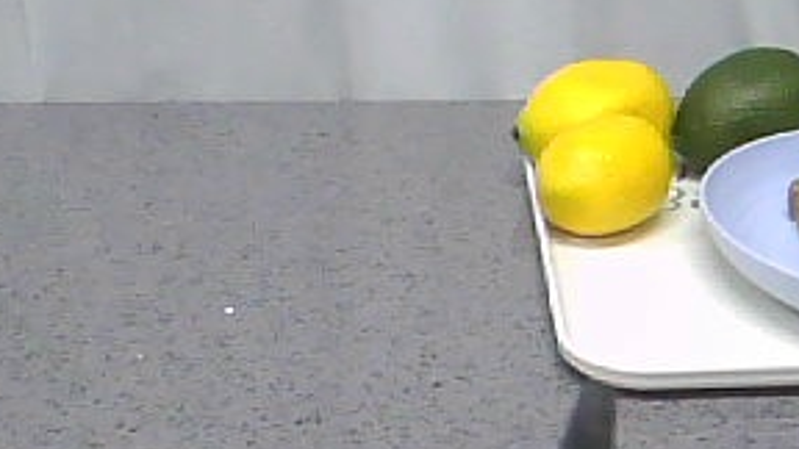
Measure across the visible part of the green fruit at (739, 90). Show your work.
Physical size ≈ 4.7 cm
Endpoints: (726, 57), (759, 137)
Size in pixels = √((759 − 726)² + (137 − 57)²) = 87 px
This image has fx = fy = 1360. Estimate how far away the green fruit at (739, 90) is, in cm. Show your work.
Depth = focal length × physical size / size in pixels = 1360 × 4.7 / 87 = 73.5 cm
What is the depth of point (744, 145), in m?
0.70
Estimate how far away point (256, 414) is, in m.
0.52
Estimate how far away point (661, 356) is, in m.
0.56
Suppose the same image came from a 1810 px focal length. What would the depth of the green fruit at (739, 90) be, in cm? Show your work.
Depth = focal length × physical size / size in pixels = 1810 × 4.7 / 87 = 97.8 cm
